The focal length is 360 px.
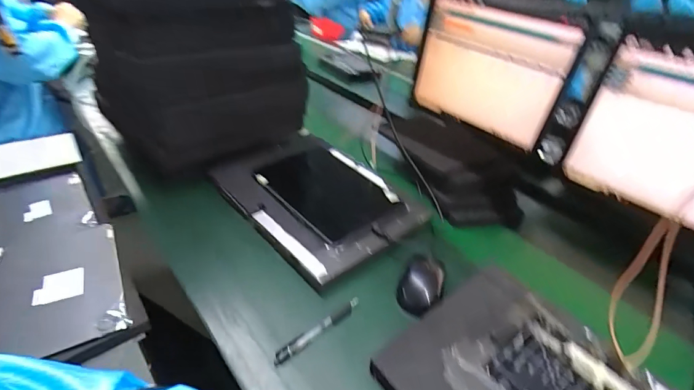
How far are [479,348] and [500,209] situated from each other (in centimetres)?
32.5

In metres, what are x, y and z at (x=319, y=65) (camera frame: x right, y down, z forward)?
(-0.102, -0.471, 1.313)

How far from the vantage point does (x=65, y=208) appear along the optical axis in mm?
740

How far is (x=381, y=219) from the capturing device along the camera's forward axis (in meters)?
0.590

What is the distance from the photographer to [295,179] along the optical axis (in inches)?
26.75

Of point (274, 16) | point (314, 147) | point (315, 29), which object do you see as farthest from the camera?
point (315, 29)

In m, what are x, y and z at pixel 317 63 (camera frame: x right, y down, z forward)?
(-0.108, -0.474, 1.305)

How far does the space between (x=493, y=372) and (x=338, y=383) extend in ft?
0.588

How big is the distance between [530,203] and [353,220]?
0.515 m

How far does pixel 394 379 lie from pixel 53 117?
4.071 feet

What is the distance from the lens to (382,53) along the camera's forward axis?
5.517 feet

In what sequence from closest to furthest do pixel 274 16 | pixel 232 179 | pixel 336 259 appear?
pixel 336 259
pixel 274 16
pixel 232 179

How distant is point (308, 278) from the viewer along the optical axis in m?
0.514

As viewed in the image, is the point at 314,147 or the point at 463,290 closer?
the point at 463,290

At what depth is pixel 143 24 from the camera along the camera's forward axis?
572mm

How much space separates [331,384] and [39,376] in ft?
0.891

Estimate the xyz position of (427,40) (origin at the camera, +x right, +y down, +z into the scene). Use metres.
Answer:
(0.199, -0.381, 0.890)

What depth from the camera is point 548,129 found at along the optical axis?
0.748 meters

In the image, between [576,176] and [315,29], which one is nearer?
[576,176]

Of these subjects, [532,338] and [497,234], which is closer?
[532,338]

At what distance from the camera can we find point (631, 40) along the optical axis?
571 millimetres

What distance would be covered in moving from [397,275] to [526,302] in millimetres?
177

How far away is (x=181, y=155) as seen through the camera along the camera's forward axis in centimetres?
68.3
